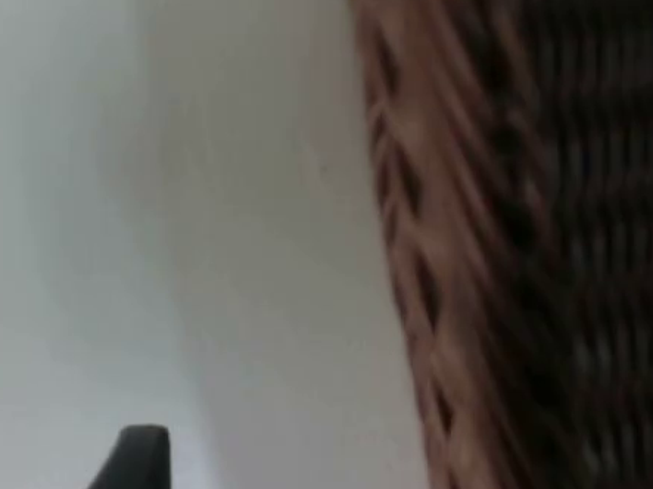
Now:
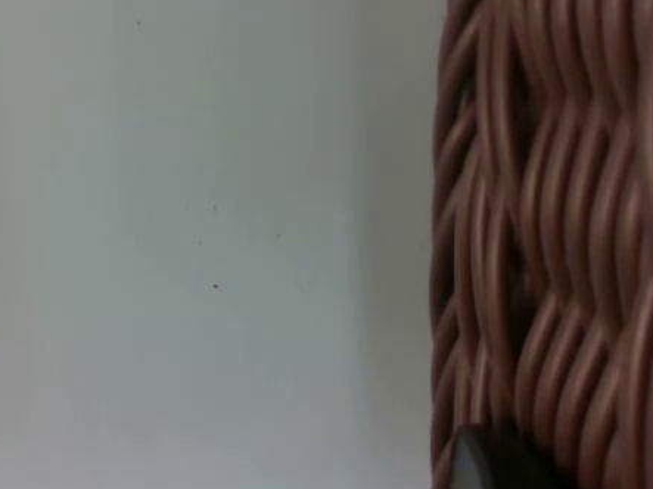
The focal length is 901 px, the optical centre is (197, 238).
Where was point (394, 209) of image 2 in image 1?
out of view
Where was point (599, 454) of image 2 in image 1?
on the gripper
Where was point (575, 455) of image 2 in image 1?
on the gripper
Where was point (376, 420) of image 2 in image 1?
out of view
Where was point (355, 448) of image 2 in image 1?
out of view
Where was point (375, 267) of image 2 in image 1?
out of view
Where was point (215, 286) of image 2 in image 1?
out of view
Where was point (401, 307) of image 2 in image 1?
out of view
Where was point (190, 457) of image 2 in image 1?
out of view
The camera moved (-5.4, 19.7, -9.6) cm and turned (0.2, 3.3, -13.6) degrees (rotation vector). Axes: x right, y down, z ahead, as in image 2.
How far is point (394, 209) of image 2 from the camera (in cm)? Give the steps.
In image 1: out of view, so can't triangulate
Depth by eye: about 31.9 cm
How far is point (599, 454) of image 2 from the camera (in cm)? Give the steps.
In image 1: it moves with the camera, so can't triangulate
Depth by eye: about 8.9 cm
